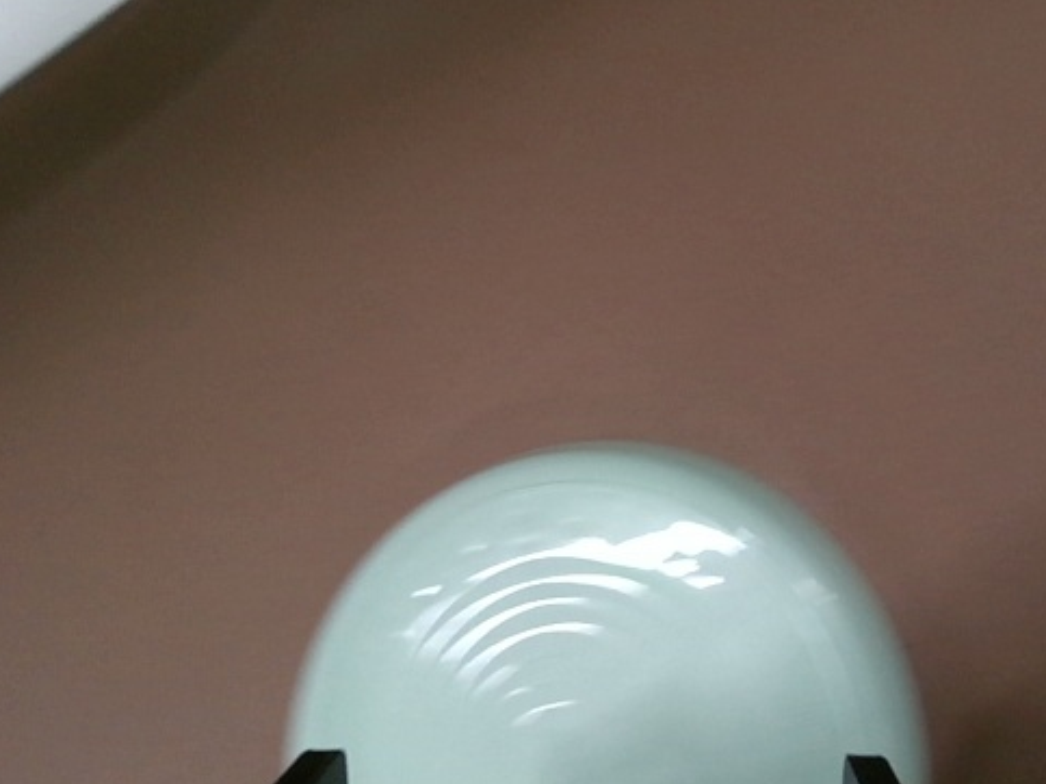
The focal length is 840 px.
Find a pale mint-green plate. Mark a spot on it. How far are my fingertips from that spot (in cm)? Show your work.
Where the fingertips would meet: pixel (597, 772), depth ≈ 16.4 cm
Pale mint-green plate: pixel (596, 683), depth ≈ 22.9 cm
Ahead = object depth − fingertip depth = 22.9 − 16.4 = 6.5 cm
Right of the fingertips ≈ -0.4 cm
Down from the fingertips ≈ 0.0 cm
Straight-line distance = √(ahead² + right² + down²) = √(6.5² + (-0.4)² + 0.0²) = 6.5 cm
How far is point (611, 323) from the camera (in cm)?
26.0
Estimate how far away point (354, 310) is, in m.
0.28
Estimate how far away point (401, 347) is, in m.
0.28
